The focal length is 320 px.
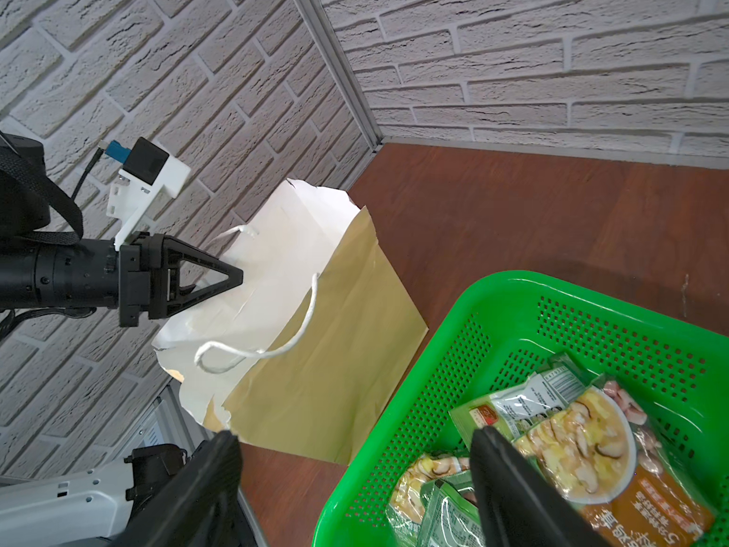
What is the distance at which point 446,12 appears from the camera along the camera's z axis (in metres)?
0.504

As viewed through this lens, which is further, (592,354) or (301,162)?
(301,162)

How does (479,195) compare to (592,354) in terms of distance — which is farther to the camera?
(479,195)

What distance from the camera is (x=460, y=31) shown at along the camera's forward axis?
509 mm

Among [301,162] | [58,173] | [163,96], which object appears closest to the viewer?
[58,173]

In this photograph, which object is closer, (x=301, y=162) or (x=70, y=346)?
(x=70, y=346)

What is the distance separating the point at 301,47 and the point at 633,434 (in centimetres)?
80.8

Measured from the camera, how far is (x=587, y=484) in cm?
28.1

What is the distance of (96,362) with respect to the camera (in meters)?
0.604

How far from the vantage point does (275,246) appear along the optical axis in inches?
14.55

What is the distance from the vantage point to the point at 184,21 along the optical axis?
0.544 meters

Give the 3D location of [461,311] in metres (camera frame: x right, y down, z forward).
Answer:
(0.108, 0.039, 0.356)

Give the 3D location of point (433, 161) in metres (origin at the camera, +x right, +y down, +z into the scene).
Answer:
(0.147, -0.225, 0.679)

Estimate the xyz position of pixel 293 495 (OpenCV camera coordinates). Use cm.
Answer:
(-10.2, 29.4, 45.4)

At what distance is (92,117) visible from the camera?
0.504 m

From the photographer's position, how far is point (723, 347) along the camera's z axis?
247mm

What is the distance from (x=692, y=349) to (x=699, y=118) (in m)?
0.328

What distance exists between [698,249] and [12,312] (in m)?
0.686

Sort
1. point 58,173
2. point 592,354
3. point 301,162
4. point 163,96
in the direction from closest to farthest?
point 592,354, point 58,173, point 163,96, point 301,162

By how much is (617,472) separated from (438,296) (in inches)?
10.87

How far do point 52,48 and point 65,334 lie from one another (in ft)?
1.413

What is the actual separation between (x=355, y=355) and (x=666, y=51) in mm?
502

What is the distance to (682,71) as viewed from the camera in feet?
1.274
